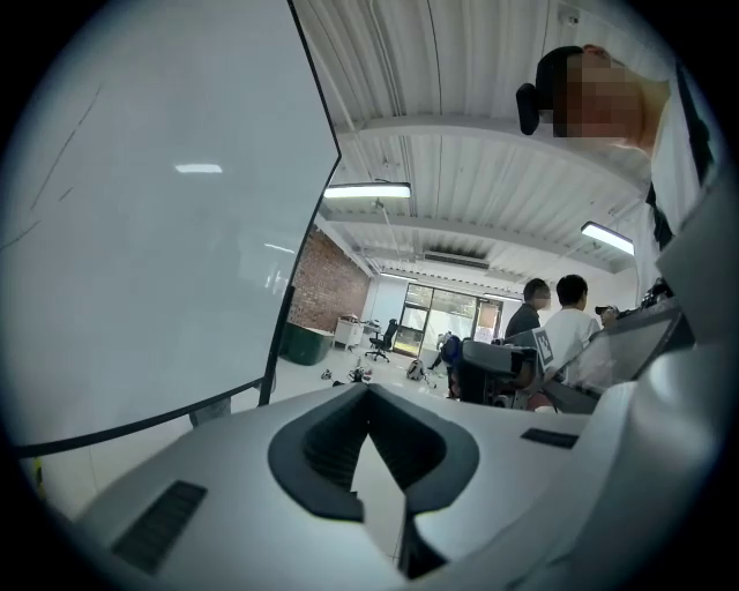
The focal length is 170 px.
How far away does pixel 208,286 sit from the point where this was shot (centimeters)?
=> 27
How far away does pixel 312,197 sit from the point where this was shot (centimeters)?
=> 54
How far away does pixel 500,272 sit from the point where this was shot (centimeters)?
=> 390
